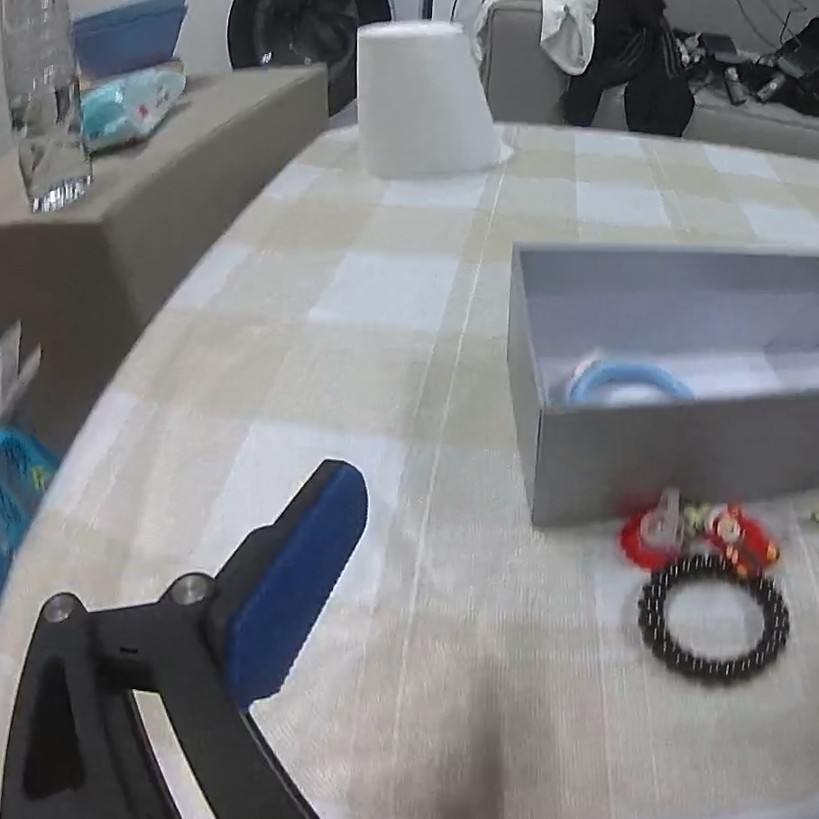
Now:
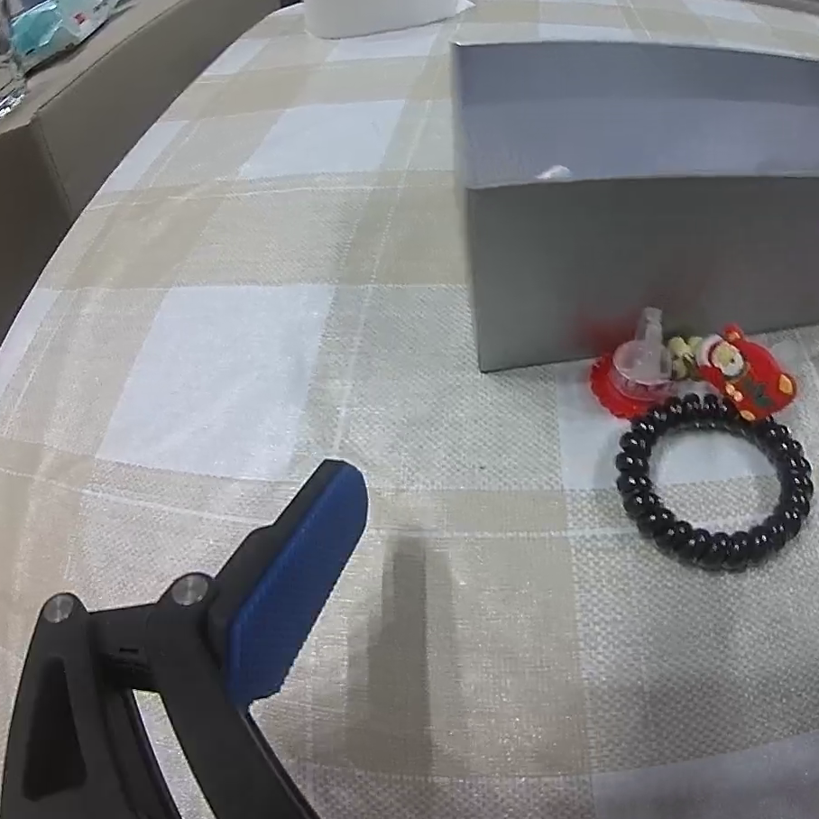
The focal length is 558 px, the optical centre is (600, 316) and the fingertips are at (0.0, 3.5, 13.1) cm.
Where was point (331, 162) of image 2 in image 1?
[395, 317]
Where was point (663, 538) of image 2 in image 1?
[672, 661]
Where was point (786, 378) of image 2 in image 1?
[773, 547]
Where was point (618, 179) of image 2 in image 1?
[653, 405]
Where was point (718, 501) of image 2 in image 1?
[715, 635]
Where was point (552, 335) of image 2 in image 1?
[592, 505]
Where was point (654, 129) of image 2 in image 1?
[679, 321]
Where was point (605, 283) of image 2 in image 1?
[637, 467]
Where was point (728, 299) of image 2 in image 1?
[733, 479]
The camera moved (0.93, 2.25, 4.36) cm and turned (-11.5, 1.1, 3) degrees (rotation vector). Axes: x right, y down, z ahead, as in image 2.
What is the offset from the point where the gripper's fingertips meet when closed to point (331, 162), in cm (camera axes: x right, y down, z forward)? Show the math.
In image 1: (395, 317)
Lens distortion: too large to triangulate
Depth by eye ≈ 22.7 cm
Right of the camera ≈ -12.3 cm
Down from the camera ≈ -7.0 cm
Offset = (right, down, depth) − fingertips = (-12.3, -7.0, 22.7) − (0.0, 3.5, 13.1) = (-12.3, -10.5, 9.6) cm
Would the fingertips close on that exact spot? no
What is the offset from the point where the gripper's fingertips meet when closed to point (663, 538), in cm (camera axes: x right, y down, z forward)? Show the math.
In image 1: (672, 661)
Lens distortion: too large to triangulate
Depth by eye ≈ 12.4 cm
Right of the camera ≈ 1.5 cm
Down from the camera ≈ 5.2 cm
Offset = (right, down, depth) − fingertips = (1.5, 5.2, 12.4) − (0.0, 3.5, 13.1) = (1.5, 1.7, -0.7) cm
Would the fingertips close on that exact spot? maybe
